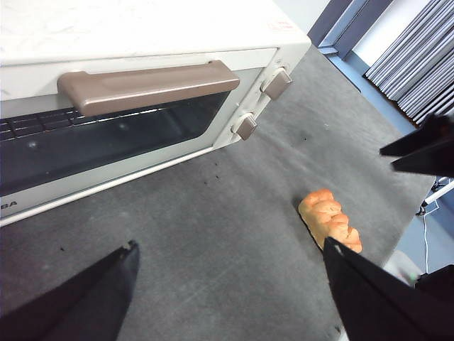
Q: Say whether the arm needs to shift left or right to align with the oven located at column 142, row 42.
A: left
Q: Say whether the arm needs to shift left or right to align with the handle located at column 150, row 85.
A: left
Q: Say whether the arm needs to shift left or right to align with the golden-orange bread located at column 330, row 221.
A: right
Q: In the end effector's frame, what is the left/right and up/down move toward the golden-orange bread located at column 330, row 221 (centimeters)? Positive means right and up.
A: (13.8, -15.8)
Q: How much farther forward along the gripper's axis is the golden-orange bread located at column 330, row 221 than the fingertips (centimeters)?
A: 30.1
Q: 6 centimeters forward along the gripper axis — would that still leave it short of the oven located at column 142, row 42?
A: Yes
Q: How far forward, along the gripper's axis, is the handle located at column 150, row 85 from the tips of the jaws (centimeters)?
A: 11.8
